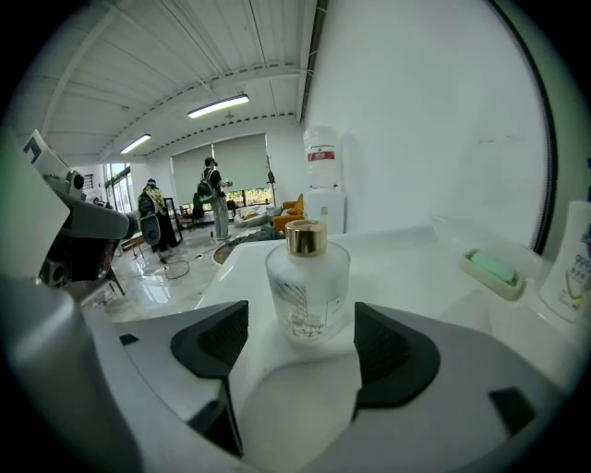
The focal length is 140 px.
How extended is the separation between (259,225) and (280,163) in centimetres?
184.2

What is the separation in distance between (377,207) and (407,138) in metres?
0.343

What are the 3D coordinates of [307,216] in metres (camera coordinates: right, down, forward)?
(0.086, -0.144, 1.044)

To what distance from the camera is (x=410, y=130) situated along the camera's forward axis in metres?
0.329

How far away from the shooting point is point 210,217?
414.8 cm

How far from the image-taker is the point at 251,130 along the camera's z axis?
3.315m

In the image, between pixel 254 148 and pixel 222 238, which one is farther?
pixel 254 148

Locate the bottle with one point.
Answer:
(307, 286)

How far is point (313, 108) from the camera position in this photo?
1780 mm

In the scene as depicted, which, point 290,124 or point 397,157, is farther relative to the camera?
point 290,124

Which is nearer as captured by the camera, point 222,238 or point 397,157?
point 397,157

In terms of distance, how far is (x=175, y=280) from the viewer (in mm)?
1423

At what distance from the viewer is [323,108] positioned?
127.0 centimetres

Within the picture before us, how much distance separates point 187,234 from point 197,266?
88.48 inches

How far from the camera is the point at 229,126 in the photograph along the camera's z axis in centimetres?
322.4

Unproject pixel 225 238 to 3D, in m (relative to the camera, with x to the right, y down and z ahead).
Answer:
(-1.470, 0.065, 2.718)

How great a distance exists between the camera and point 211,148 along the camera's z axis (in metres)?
3.491

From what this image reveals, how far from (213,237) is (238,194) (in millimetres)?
1826
